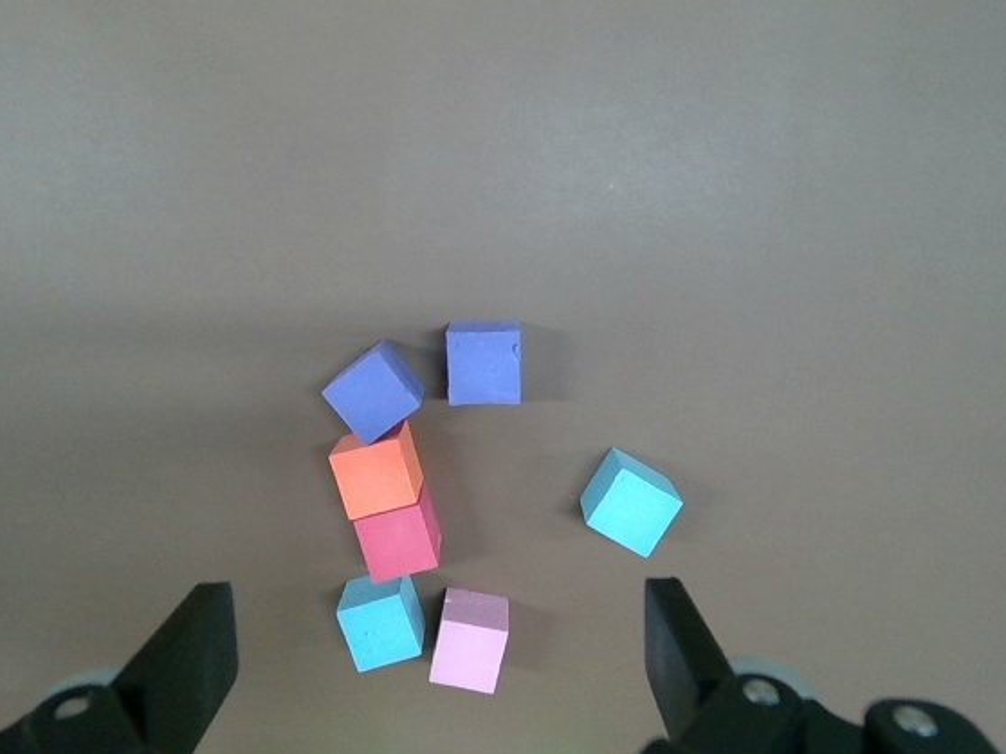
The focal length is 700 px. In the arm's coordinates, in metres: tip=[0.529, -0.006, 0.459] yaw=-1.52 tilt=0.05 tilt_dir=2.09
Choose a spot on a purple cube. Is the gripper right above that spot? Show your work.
Purple cube: pixel (485, 350)
Spot straight below the gripper: (492, 339)
Error right in the image ≈ -0.005 m
Error up in the image ≈ -0.009 m
Image right, in the arm's axes = (cos(yaw), sin(yaw)) = (cos(-1.52), sin(-1.52)) = (0.051, -0.999)
Image up, in the arm's axes = (-sin(yaw), cos(yaw)) = (0.999, 0.051)
Move = error right · image right + error up · image up = -0.005 · (0.051, -0.999) + (-0.009) · (0.999, 0.051) = (-0.009, 0.005) m
New position = tip + move = (0.529, -0.006) + (-0.009, 0.005) = (0.520, -0.001) m
Distance to move = √((-0.009)² + 0.005²) = 0.010 m
Lined up (within 0.02 m)? 0.010 < 0.02, so yes
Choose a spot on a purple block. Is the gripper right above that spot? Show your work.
Purple block: pixel (377, 390)
Spot straight below the gripper: (492, 339)
Error right in the image ≈ -0.093 m
Error up in the image ≈ -0.040 m
Image right, in the arm's axes = (cos(yaw), sin(yaw)) = (cos(-1.52), sin(-1.52)) = (0.051, -0.999)
Image up, in the arm's axes = (-sin(yaw), cos(yaw)) = (0.999, 0.051)
Move = error right · image right + error up · image up = -0.093 · (0.051, -0.999) + (-0.040) · (0.999, 0.051) = (-0.045, 0.091) m
New position = tip + move = (0.529, -0.006) + (-0.045, 0.091) = (0.484, 0.085) m
Distance to move = √((-0.045)² + 0.091²) = 0.102 m
Lined up (within 0.02 m)? 0.102 ≥ 0.02, so no
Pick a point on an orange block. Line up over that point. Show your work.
Orange block: pixel (377, 475)
Spot straight below the gripper: (492, 339)
Error right in the image ≈ -0.097 m
Error up in the image ≈ -0.114 m
Image right, in the arm's axes = (cos(yaw), sin(yaw)) = (cos(-1.52), sin(-1.52)) = (0.051, -0.999)
Image up, in the arm's axes = (-sin(yaw), cos(yaw)) = (0.999, 0.051)
Move = error right · image right + error up · image up = -0.097 · (0.051, -0.999) + (-0.114) · (0.999, 0.051) = (-0.119, 0.091) m
New position = tip + move = (0.529, -0.006) + (-0.119, 0.091) = (0.410, 0.085) m
Distance to move = √((-0.119)² + 0.091²) = 0.150 m
Lined up before the move (within 0.02 m)? 0.150 ≥ 0.02, so no
